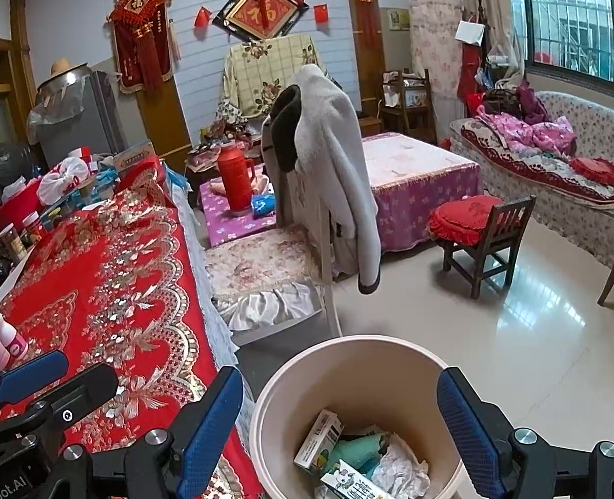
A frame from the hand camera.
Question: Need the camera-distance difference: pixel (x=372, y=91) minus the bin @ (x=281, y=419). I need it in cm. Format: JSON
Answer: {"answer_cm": 274.0}

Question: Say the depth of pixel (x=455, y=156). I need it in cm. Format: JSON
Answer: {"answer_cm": 173.1}

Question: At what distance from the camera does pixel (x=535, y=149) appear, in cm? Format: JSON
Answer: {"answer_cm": 179.3}

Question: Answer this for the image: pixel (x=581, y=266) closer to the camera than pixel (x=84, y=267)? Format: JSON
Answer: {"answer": false}

